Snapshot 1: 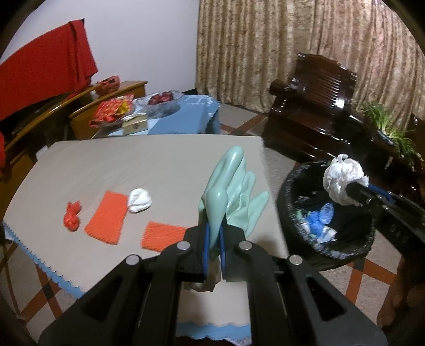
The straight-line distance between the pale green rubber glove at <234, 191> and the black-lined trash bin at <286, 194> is 31 centimetres.
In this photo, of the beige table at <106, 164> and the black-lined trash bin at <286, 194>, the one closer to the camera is the black-lined trash bin.
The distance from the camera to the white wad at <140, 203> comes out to 37 centimetres.
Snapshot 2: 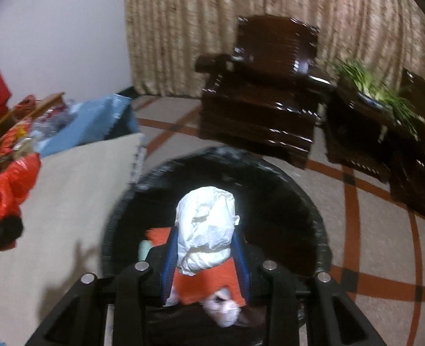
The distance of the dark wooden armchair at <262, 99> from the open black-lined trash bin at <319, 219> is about 103 centimetres.
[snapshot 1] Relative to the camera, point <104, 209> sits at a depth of 35 centimetres.
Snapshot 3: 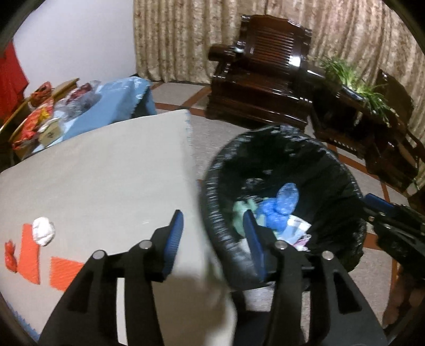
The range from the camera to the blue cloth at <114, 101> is 56 centimetres.
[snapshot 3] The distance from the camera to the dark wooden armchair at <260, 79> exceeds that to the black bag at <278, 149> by 81 centimetres.
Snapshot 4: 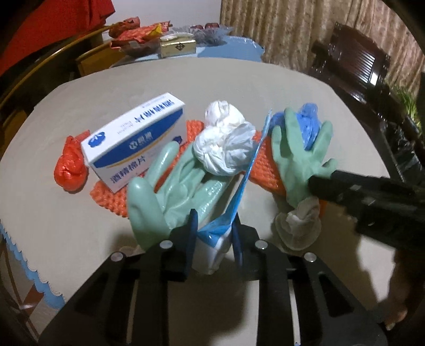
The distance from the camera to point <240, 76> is 33 centimetres.
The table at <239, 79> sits 32 centimetres from the camera.
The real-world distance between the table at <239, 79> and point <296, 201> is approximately 30 centimetres.
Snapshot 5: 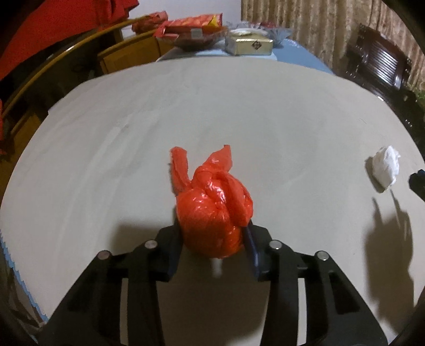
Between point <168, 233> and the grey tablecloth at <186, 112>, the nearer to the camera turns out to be point <168, 233>.
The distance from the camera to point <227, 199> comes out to 10 centimetres.
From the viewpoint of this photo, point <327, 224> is 12 centimetres away.
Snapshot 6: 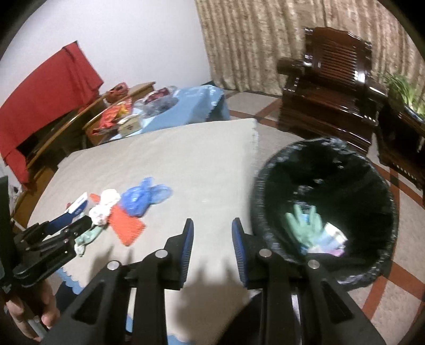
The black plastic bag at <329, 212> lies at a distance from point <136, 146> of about 69 centimetres.
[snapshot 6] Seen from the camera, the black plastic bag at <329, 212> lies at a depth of 34 centimetres.
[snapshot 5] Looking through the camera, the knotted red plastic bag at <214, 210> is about 10 centimetres away.
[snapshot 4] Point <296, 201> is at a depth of 14 centimetres.
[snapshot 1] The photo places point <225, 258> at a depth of 7 centimetres.
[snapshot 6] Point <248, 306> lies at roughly 19 centimetres from the camera.
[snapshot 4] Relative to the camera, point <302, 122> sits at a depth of 18 centimetres.
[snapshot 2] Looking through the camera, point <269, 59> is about 131 centimetres away.
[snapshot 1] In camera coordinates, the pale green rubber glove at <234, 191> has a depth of 14 centimetres.
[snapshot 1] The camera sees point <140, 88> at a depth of 130 centimetres.
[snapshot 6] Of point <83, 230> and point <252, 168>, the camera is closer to point <83, 230>.
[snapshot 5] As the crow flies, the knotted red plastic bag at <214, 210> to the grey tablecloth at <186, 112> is 16 centimetres.
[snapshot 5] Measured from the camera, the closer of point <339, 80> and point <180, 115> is point <180, 115>.
